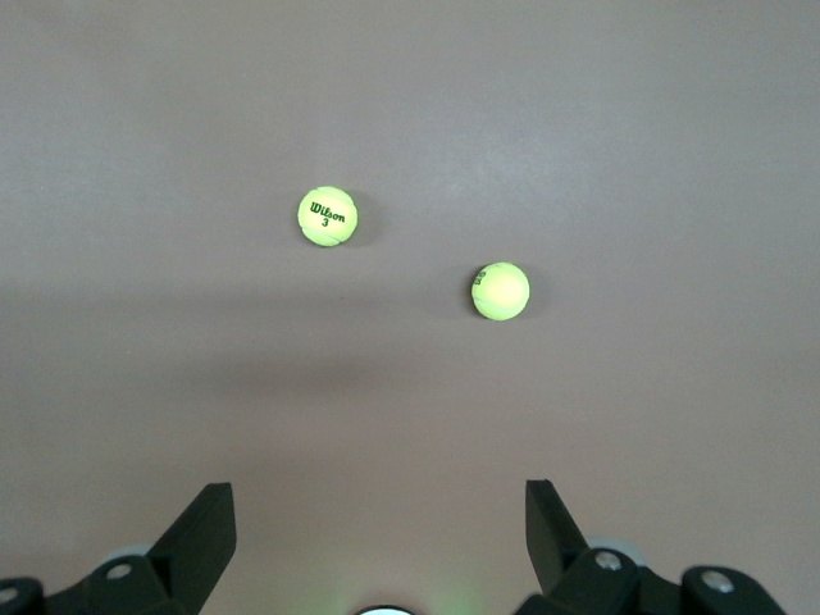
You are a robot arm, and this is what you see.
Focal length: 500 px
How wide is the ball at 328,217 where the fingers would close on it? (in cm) 7 centimetres.
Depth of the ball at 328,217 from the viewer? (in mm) 556 millimetres.
